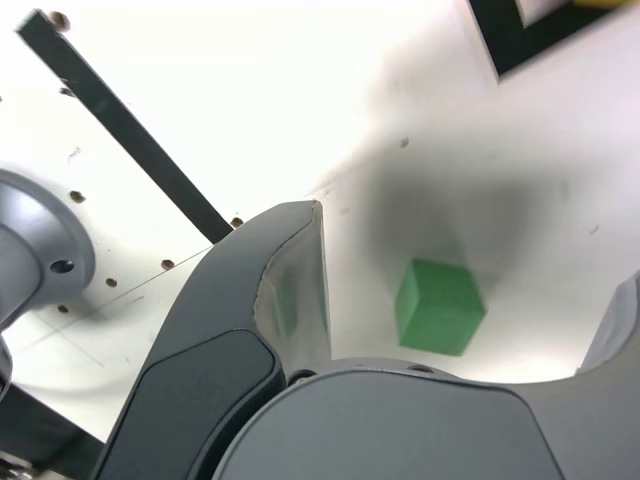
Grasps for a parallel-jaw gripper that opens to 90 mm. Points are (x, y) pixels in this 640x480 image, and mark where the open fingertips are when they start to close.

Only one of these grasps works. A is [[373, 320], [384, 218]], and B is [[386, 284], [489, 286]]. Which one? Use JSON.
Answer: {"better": "B", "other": "slips"}

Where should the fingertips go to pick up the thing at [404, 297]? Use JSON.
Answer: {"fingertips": [[373, 287], [489, 309]]}

